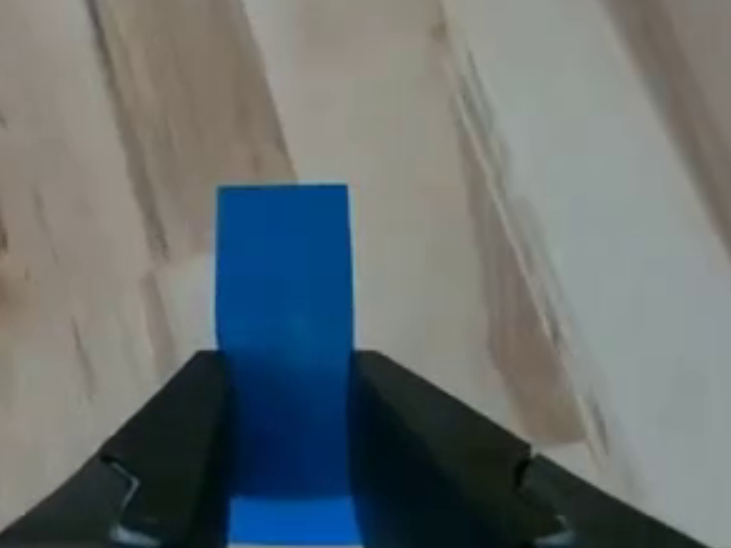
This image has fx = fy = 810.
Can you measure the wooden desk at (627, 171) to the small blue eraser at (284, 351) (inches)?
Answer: 5.1 in
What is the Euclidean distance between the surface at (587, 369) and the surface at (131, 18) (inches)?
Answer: 5.9 in
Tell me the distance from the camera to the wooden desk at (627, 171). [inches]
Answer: 8.1 in
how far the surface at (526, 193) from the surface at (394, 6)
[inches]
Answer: 2.5 in
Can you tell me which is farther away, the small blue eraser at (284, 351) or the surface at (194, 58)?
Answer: the surface at (194, 58)
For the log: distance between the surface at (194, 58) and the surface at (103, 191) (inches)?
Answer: 1.8 in
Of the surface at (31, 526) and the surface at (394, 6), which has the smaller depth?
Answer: the surface at (31, 526)
